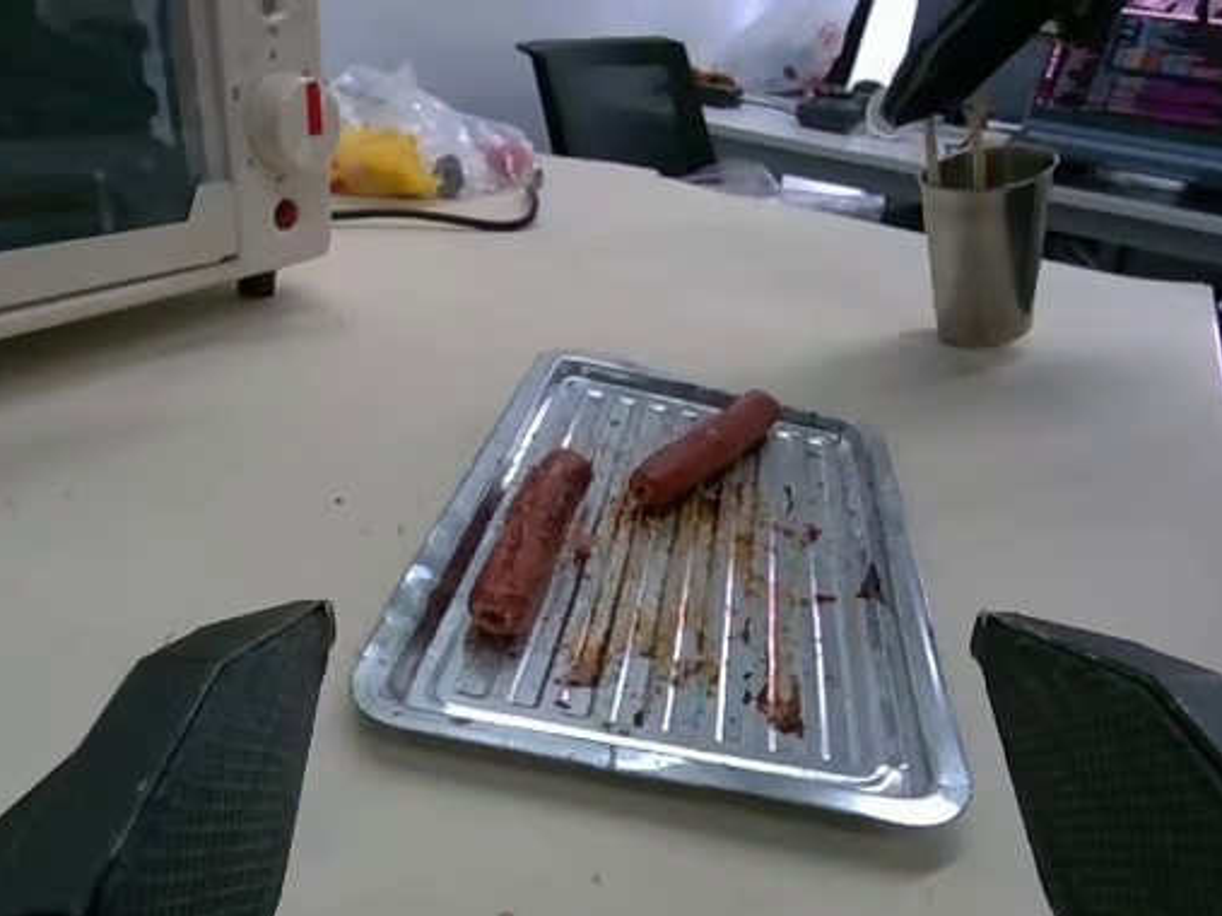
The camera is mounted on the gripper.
What's the cup's width? Round it.
~6 centimeters
Guess the length of the cup. Round it.
~10 centimeters
Which is the far one, the cup or the sausage @ (519, 567)?
The cup
